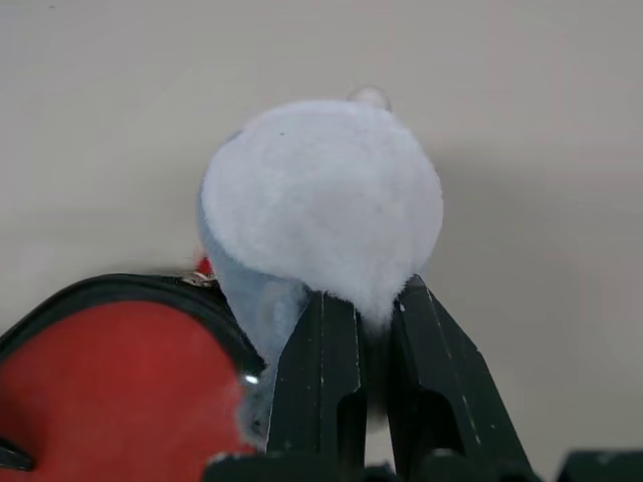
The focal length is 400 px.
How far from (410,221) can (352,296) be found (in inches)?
0.78

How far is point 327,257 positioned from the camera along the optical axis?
7.3 centimetres

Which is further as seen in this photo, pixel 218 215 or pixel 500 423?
pixel 218 215

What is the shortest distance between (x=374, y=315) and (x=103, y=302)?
0.153 m

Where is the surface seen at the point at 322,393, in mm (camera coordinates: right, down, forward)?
(1, 23, 60)

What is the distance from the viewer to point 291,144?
8.4cm

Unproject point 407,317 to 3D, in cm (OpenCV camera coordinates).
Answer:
(1.6, 1.3, 6.8)

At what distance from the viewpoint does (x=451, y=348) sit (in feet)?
0.214

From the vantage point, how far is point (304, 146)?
0.272ft

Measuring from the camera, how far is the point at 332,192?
0.077 metres

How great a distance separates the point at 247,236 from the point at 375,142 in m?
0.033

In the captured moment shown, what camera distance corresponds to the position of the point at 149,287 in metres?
0.175

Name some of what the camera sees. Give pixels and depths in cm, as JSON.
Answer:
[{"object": "grey fluffy pom-pom", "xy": [327, 207], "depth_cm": 7.6}]

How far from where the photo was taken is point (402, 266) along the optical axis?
74mm

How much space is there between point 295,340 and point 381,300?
17 millimetres

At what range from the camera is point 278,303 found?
0.079 meters

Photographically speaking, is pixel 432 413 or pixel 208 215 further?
pixel 208 215
